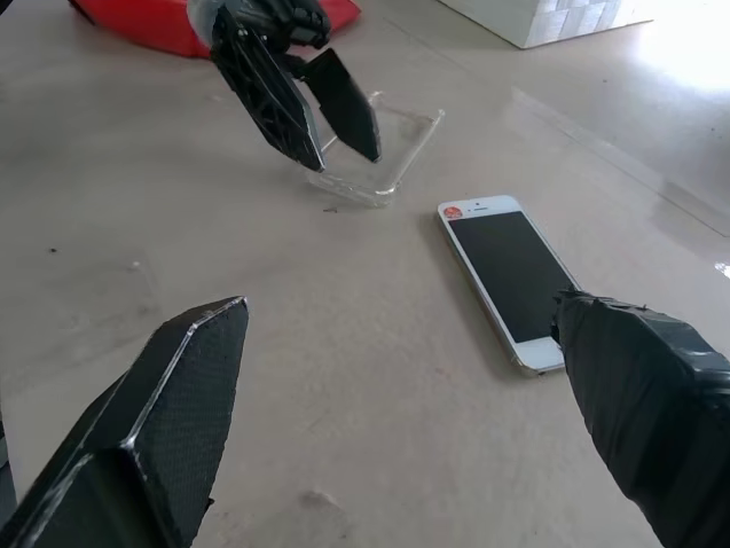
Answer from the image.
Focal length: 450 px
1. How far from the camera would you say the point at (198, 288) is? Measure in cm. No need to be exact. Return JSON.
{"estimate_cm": 23}
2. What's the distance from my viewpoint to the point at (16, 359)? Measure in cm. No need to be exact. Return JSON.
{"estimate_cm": 20}
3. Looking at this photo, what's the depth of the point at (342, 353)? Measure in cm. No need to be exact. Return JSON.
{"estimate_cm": 22}
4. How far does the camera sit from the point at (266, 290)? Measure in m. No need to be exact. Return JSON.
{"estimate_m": 0.24}
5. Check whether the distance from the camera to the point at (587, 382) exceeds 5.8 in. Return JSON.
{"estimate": false}
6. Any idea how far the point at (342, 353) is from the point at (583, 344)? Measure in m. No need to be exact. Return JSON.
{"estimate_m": 0.14}
